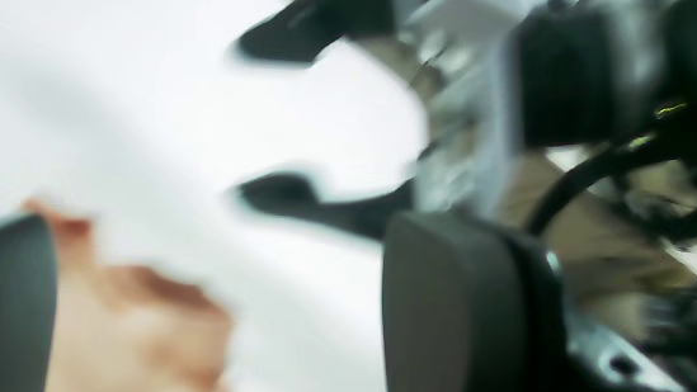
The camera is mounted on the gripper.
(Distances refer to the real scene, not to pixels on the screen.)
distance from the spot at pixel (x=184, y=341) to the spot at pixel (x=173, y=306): 2.0 cm
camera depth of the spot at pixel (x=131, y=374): 29.7 cm
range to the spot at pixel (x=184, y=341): 32.6 cm
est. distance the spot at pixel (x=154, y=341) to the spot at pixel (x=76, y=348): 4.0 cm
